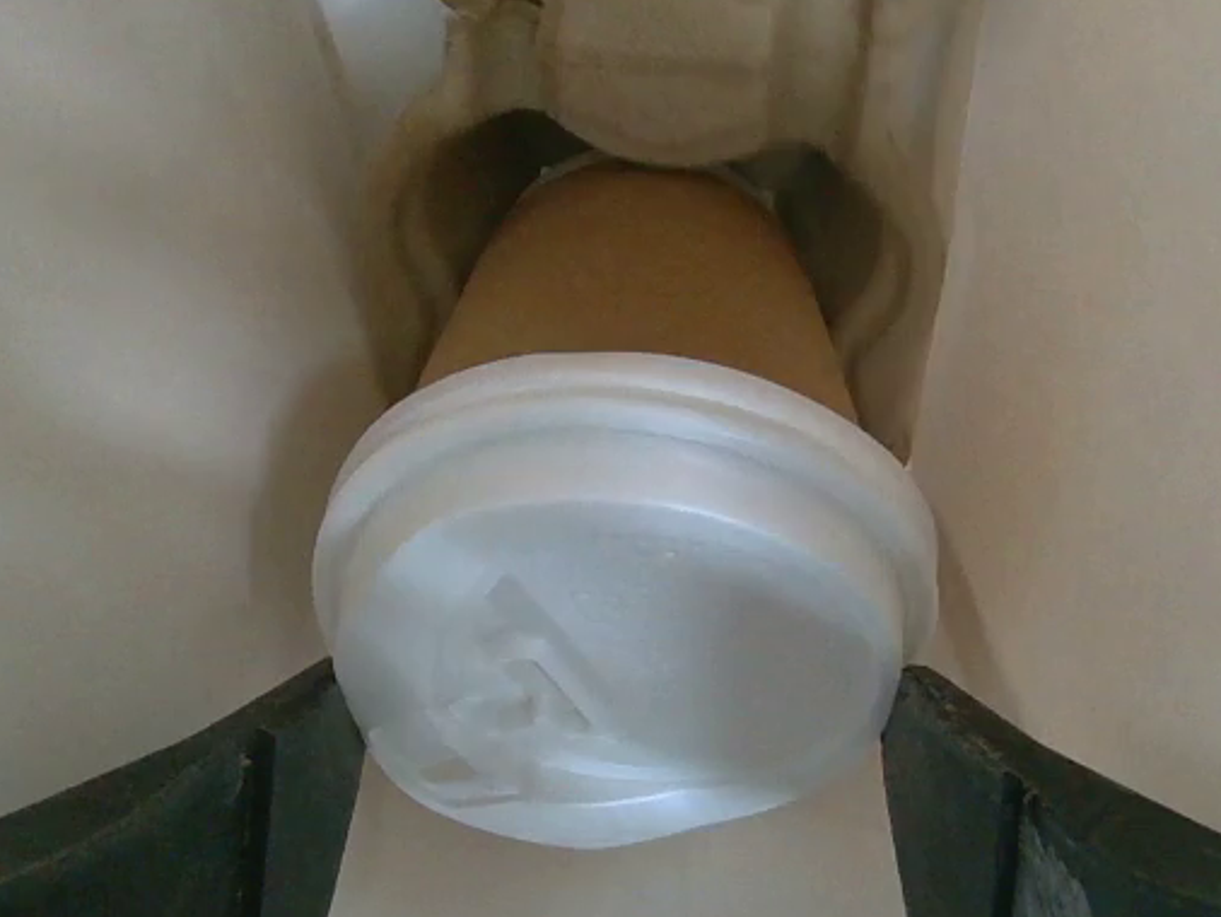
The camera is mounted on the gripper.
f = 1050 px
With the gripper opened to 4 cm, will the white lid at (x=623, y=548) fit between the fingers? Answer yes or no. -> no
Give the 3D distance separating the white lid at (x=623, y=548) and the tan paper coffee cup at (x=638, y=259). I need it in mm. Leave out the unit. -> 61
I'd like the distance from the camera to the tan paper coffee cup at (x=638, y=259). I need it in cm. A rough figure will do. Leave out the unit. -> 17
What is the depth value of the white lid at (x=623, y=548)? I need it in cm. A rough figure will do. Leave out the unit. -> 13
